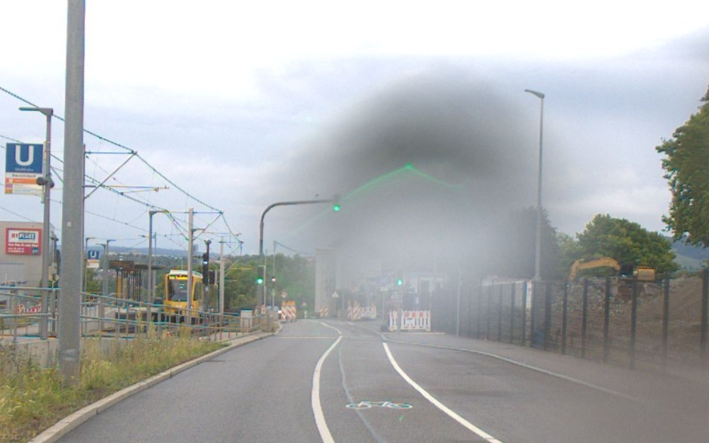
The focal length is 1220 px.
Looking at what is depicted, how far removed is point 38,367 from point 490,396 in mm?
7242

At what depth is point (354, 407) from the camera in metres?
17.5

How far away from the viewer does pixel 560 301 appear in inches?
1447

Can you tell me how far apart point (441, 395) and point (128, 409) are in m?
5.29

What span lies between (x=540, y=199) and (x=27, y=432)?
30.3 m

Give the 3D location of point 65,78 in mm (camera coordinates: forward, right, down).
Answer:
(18652, -4425, -2083)

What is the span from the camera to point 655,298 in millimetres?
26914

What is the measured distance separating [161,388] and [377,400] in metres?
4.45

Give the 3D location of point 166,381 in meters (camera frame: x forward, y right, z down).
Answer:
(23.28, -3.62, 2.93)

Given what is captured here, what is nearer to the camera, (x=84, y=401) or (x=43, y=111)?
(x=84, y=401)

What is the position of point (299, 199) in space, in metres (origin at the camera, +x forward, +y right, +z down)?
(64.75, -2.94, -1.06)

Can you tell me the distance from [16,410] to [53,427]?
0.98m

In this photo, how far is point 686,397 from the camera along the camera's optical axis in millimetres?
19141

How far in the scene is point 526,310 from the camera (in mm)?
41860

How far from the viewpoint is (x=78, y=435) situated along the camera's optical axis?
13.8m

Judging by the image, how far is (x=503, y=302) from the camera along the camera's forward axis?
46.7 meters

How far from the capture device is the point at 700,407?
17.2 metres

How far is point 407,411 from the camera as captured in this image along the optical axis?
16.8 meters

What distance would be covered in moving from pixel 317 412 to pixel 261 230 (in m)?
48.0
